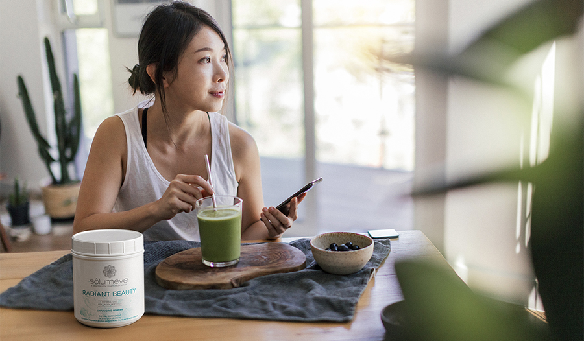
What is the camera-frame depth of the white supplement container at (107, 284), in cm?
68.1
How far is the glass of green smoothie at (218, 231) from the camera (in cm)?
91.7
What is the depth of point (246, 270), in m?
0.89
